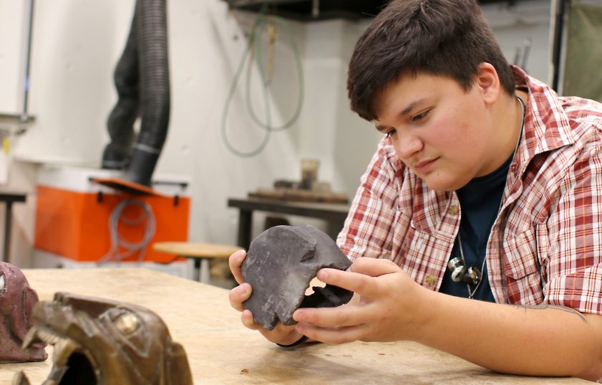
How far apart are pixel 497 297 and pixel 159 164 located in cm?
401

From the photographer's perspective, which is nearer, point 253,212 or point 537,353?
point 537,353

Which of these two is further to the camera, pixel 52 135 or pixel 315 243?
pixel 52 135

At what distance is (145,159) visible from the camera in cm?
431

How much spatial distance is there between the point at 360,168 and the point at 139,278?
3.86 m

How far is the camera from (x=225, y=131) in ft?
18.2

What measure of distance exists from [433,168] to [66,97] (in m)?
3.93

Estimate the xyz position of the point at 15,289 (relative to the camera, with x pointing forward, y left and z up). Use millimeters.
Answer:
(1120, 461, -156)

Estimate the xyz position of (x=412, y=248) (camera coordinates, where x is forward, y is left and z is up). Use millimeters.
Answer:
(1635, -263, -131)

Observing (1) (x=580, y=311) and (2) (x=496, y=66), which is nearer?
(1) (x=580, y=311)

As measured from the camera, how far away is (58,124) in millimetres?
4768

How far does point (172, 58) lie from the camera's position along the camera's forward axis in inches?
205

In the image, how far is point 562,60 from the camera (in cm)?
378

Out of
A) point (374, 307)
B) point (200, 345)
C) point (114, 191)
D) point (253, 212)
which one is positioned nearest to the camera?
point (374, 307)

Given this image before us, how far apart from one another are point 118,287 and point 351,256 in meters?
0.62

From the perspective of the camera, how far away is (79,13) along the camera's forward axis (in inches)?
189

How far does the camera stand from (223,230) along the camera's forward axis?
5.55m

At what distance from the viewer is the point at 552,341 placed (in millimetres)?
1183

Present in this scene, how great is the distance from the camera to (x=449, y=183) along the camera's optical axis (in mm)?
1423

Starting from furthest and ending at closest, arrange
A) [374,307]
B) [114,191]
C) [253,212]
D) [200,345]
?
[253,212] → [114,191] → [200,345] → [374,307]

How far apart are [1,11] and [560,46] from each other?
3.38 meters

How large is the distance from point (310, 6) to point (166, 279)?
4127mm

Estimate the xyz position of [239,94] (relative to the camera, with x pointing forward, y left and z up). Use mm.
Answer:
(5623, 497, 792)
